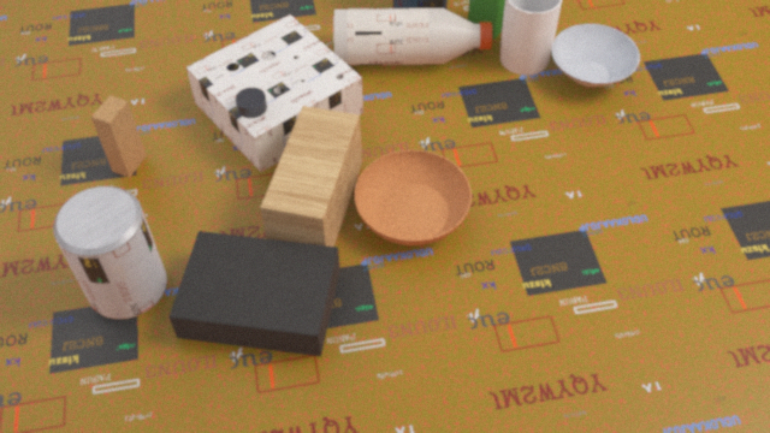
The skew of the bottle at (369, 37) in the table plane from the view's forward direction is 89 degrees.
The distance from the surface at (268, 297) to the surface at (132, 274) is 12 centimeters.
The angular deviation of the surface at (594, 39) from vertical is 40 degrees.
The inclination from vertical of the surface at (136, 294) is 0 degrees.
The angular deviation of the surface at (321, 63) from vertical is 90 degrees.
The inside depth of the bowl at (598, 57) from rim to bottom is 3 centimeters.
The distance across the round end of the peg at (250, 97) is 3 centimeters.
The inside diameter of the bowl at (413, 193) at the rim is 11 centimeters.
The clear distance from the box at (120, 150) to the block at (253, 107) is 8 centimeters.
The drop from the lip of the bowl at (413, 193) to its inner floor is 3 centimeters.
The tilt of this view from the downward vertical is 37 degrees.
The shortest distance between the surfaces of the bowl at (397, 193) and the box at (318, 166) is 1 centimeter.
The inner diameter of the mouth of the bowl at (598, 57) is 9 centimeters.
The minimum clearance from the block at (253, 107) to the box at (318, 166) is 1 centimeter.
